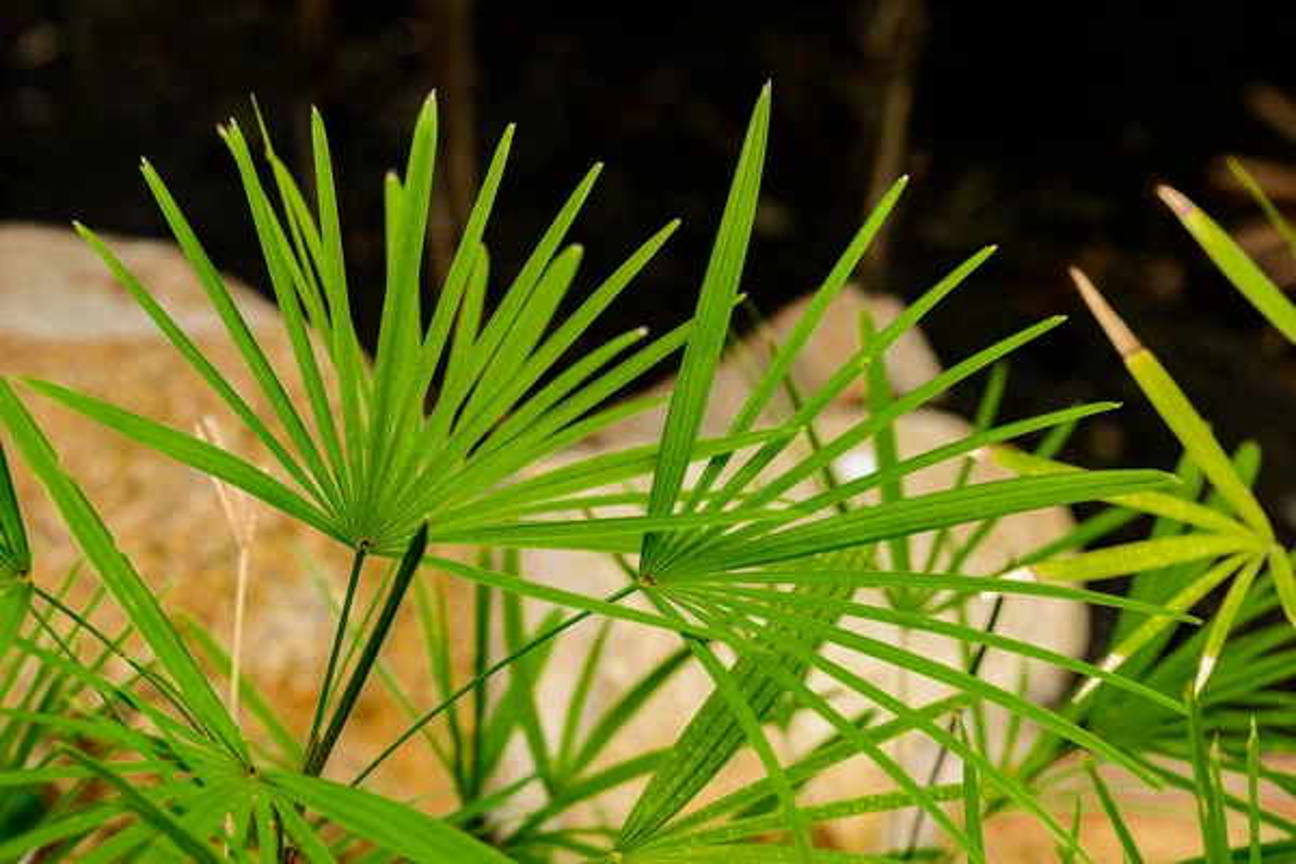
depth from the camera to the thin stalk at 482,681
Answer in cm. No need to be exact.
about 87 cm
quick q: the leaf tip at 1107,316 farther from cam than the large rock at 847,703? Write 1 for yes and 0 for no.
0
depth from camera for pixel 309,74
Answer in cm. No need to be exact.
about 223 cm
